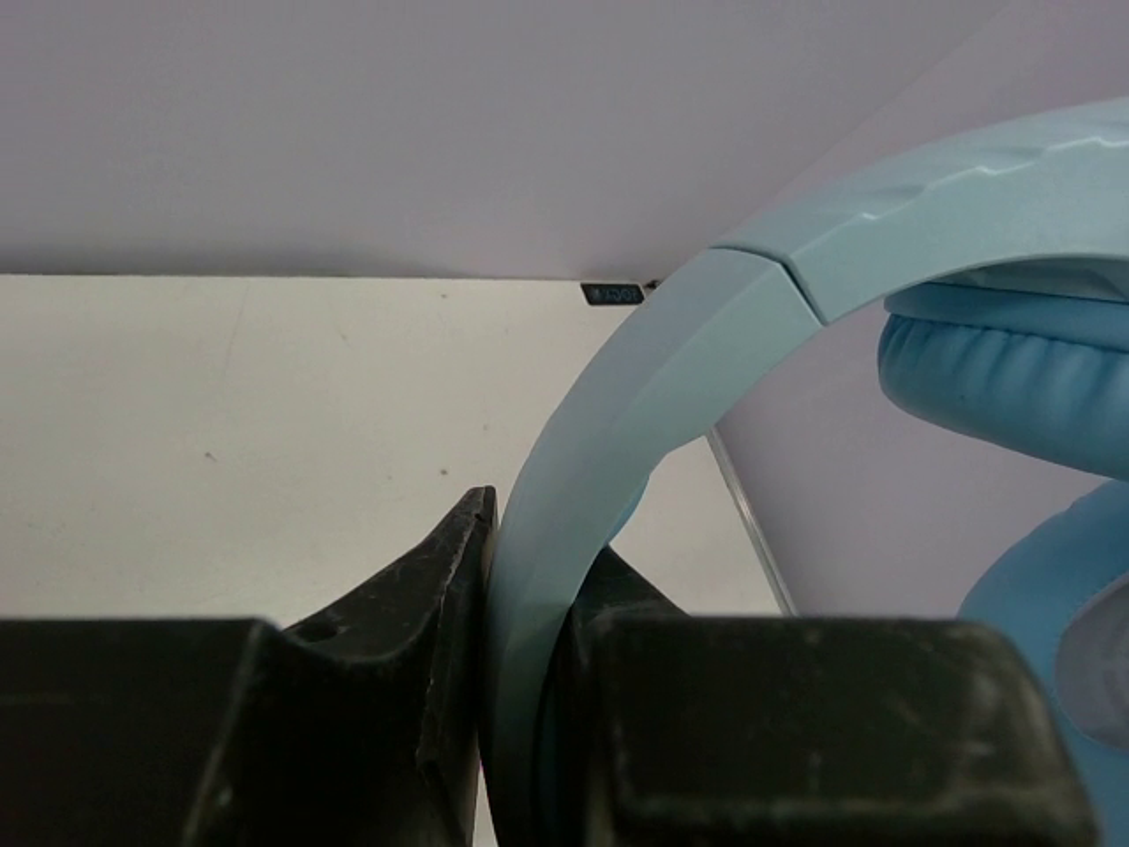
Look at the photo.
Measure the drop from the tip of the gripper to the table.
The tips are 45.1 cm up.
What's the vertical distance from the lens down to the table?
The camera is at 57.2 cm.
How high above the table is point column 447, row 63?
Its height is 26.1 cm.
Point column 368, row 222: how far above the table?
Its height is 7.7 cm.
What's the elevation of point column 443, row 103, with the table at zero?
Its height is 22.6 cm.
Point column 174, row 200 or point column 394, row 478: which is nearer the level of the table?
Point column 394, row 478 is lower.
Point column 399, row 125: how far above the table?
Its height is 19.6 cm.
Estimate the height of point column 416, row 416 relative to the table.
It's 0.0 cm up.
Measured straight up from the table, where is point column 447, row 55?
It's 26.9 cm up.
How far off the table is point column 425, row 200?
It's 11.5 cm up.
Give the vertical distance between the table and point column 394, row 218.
Its height is 8.6 cm.
